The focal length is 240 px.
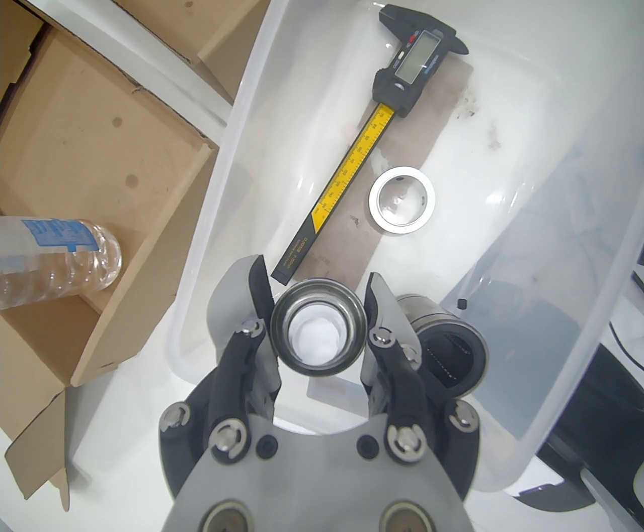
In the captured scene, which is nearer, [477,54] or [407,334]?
[407,334]

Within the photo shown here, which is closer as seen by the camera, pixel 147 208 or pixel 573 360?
pixel 573 360

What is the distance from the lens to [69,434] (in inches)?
10.33

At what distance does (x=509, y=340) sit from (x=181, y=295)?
0.198m

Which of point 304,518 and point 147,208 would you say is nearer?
point 304,518

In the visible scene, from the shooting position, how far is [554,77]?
0.169m

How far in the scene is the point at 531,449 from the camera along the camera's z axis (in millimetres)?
108

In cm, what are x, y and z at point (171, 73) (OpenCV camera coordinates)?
(-13.1, -18.2, 20.2)

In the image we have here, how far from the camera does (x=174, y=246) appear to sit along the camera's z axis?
170 millimetres

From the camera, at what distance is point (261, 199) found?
0.205 meters

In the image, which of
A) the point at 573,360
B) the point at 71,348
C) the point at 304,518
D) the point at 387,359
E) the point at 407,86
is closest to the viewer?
the point at 304,518

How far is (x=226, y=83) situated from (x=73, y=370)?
9.85 inches

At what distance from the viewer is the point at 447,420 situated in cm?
6.9

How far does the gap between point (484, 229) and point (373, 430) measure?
7.49 inches

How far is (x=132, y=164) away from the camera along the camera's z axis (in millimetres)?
212

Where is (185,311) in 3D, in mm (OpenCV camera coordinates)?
(-68, 18, 122)

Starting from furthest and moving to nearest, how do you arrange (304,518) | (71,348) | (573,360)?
(71,348) > (573,360) > (304,518)

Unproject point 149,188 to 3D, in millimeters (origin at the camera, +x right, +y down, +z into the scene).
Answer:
(-153, -81, 213)

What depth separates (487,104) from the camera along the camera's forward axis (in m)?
0.178

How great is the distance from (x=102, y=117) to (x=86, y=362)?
220mm

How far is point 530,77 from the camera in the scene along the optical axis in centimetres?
17.1

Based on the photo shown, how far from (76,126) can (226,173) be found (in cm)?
23.8

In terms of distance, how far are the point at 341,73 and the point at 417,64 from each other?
0.190 ft
